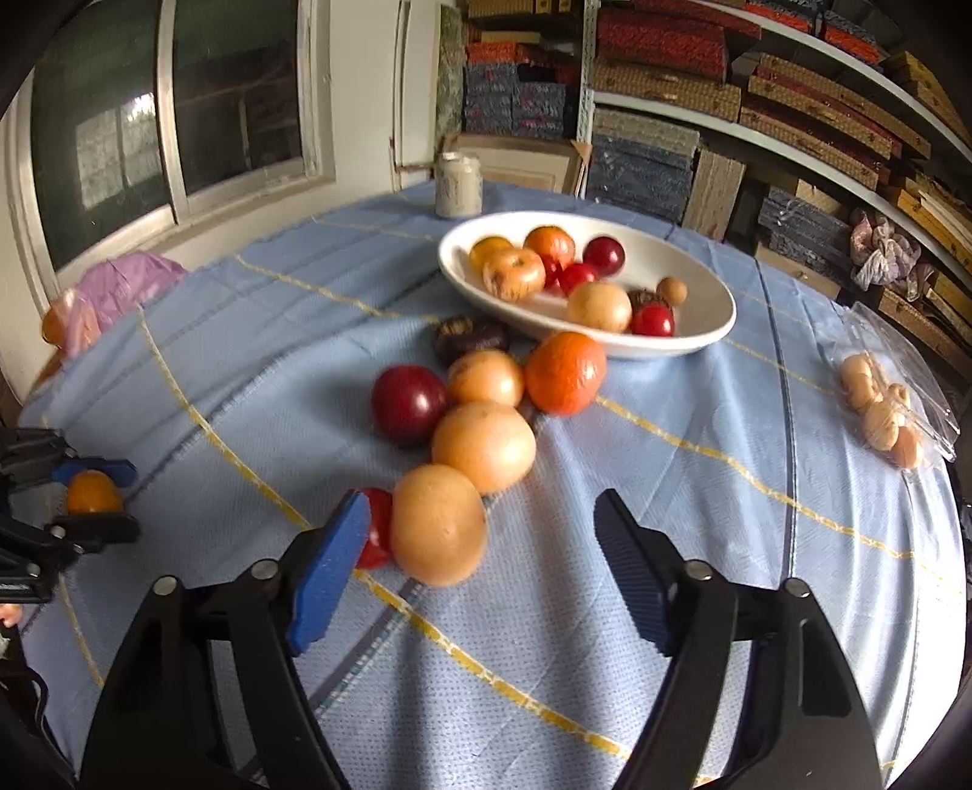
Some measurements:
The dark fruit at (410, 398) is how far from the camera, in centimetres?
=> About 17.1 cm
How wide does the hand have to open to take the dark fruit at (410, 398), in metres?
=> About 0.035 m
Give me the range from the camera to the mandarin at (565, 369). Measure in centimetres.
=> About 18.0 cm
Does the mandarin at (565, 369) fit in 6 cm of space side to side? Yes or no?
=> Yes
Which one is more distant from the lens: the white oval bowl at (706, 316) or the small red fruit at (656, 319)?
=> The white oval bowl
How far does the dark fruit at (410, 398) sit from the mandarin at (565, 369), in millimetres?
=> About 76 mm
